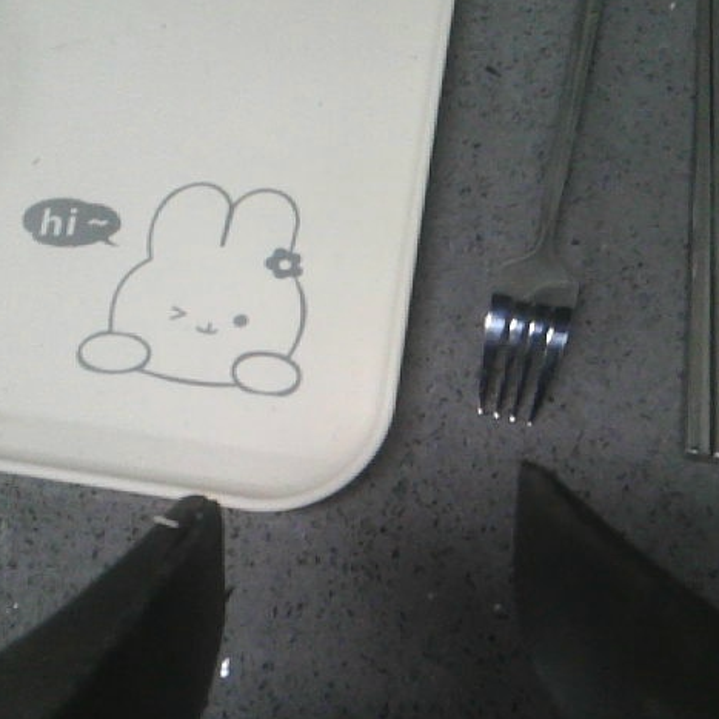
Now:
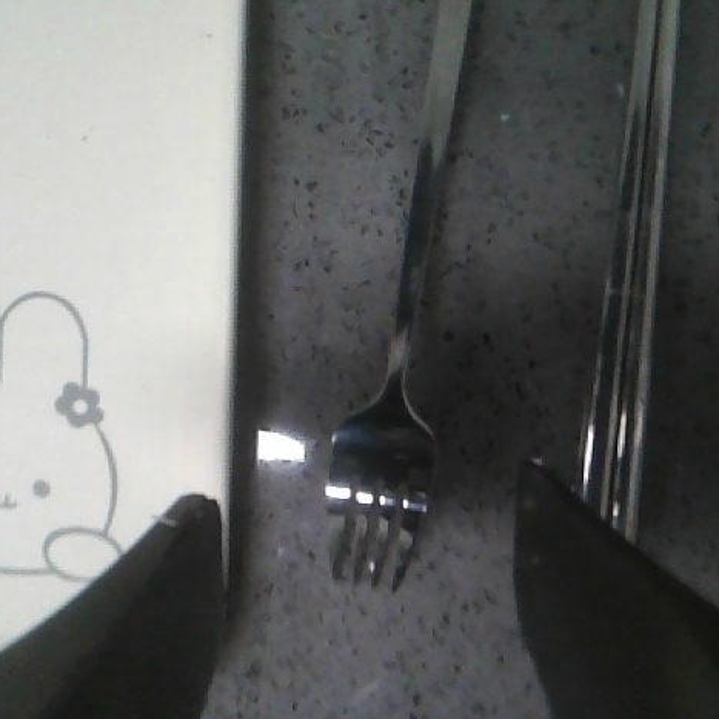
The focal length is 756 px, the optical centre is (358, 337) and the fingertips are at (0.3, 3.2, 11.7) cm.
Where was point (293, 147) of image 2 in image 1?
[464, 123]
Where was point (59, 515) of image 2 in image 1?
[251, 341]
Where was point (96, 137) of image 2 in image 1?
[328, 104]
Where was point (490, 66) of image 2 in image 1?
[601, 92]
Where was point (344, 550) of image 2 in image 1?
[491, 370]
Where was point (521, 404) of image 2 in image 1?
[633, 291]
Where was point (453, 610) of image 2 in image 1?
[582, 444]
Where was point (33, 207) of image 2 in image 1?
[275, 139]
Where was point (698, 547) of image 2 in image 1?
out of view
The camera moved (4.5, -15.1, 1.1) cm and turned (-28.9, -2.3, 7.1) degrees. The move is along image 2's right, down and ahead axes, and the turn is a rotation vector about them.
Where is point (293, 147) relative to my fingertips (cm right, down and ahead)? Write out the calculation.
In image 1: (464, 123)
Lens distortion: small
Without the rotation = (464, 123) rotated by (28.9, 2.3, -7.1) degrees = (473, -435)
Shift in y = -435 - 147 = -582 px
Pixels from centre = -435 - 337 = -772 px
Depth = (focal length · move down - pixels from centre · move ahead) / shift = (756 · (-15.1) - (-772) · 1.1) / (-582) = (-11415.6 - (-849.2)) / (-582) = -10566.4 / (-582) = 18.2 cm
Right of the camera = (x - centre x) · depth / focal length = (293 - 358) · 18.2 / 756 = -1.6 cm
Down from the camera = (y - centre y) · depth / focal length = (147 - 337) · 18.2 / 756 = -4.6 cm
Offset = (right, down, depth) - fingertips = (-1.6, -4.6, 18.2) - (0.3, 3.2, 11.7) = (-1.9, -7.8, 6.5) cm
Is that point where the fingertips would close? no
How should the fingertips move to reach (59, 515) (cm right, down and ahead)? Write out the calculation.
In image 1: (251, 341)
Lens distortion: small
Without the rotation = (251, 341) rotated by (28.9, 2.3, -7.1) degrees = (246, -59)
Shift in y = -59 - 515 = -574 px
Pixels from centre = -59 - 337 = -396 px
Depth = (focal length · move down - pixels from centre · move ahead) / shift = (756 · (-15.1) - (-396) · 1.1) / (-574) = (-11415.6 - (-435.6)) / (-574) = -10980 / (-574) = 19.1 cm
Right of the camera = (x - centre x) · depth / focal length = (59 - 358) · 19.1 / 756 = -7.6 cm
Down from the camera = (y - centre y) · depth / focal length = (515 - 337) · 19.1 / 756 = 4.5 cm
Offset = (right, down, depth) - fingertips = (-7.6, 4.5, 19.1) - (0.3, 3.2, 11.7) = (-7.9, 1.3, 7.4) cm
Is that point where the fingertips would close? no
